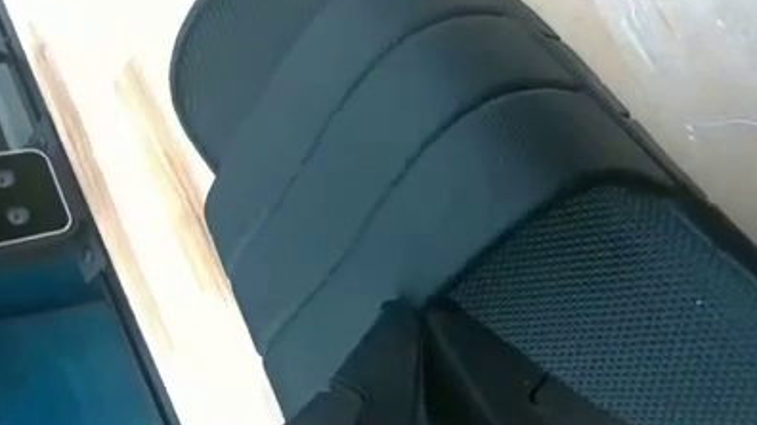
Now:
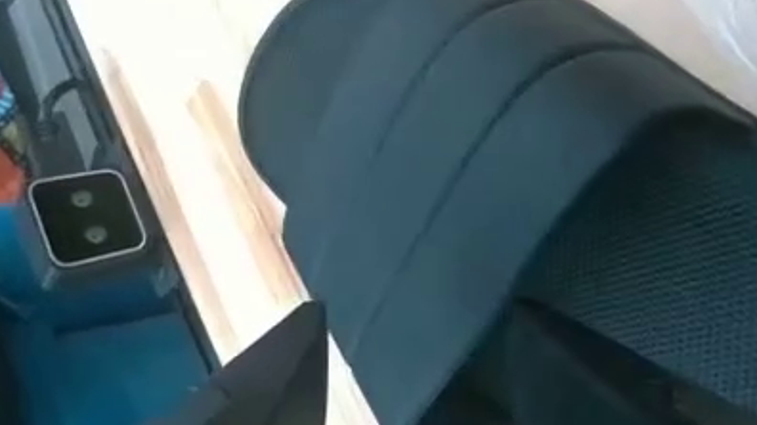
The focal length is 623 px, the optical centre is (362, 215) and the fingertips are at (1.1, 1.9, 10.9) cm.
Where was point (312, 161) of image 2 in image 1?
[246, 144]
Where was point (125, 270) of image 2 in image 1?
[50, 254]
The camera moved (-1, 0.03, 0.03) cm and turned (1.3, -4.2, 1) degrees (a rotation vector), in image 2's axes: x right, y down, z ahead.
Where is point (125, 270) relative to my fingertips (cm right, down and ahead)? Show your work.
Match in image 1: (50, 254)
Lens distortion: small, but the point shifts too little to triangulate reliably
Estimated depth ≈ 28.0 cm
Right of the camera = (x − centre x) × depth / focal length = (125 − 362) × 28.0 / 623 = -10.7 cm
Down from the camera = (y − centre y) × depth / focal length = (270 − 215) × 28.0 / 623 = 2.5 cm
From the fingertips = (right, down, depth) − fingertips = (-10.7, 2.5, 28.0) − (1.1, 1.9, 10.9) = (-11.8, 0.6, 17.1) cm
If I closed now, would that point be between the fingertips? no
